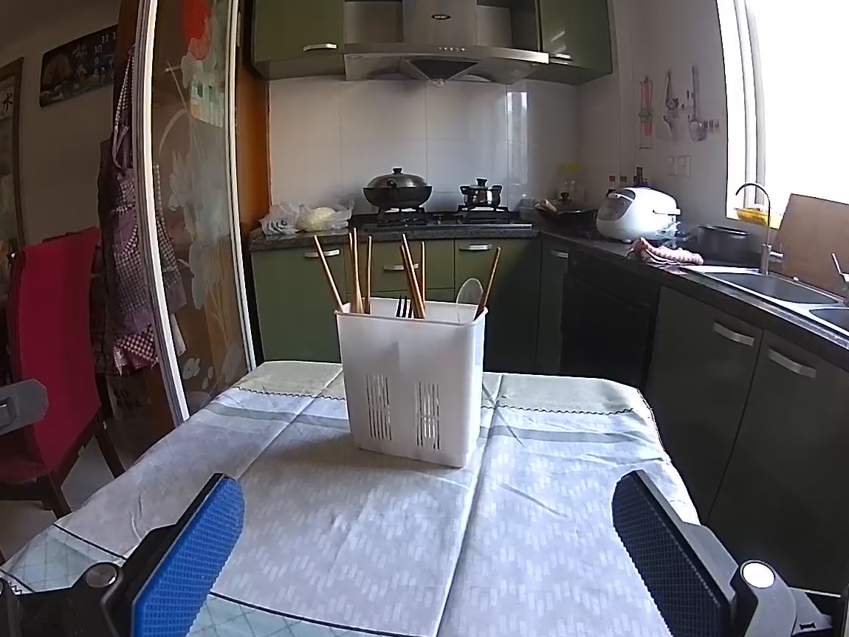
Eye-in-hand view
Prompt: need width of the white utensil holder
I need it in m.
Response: Approximately 0.142 meters

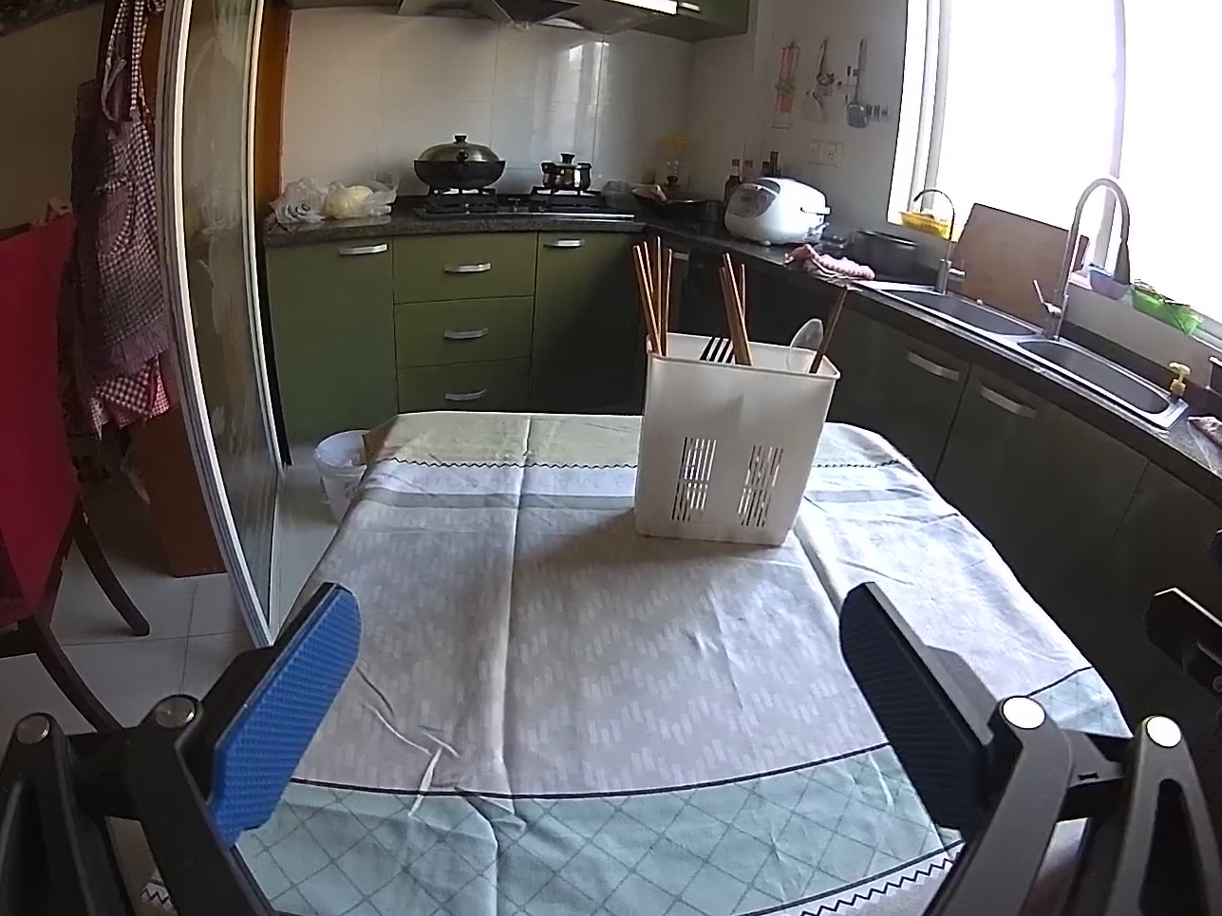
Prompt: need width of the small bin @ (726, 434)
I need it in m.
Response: Approximately 0.138 meters

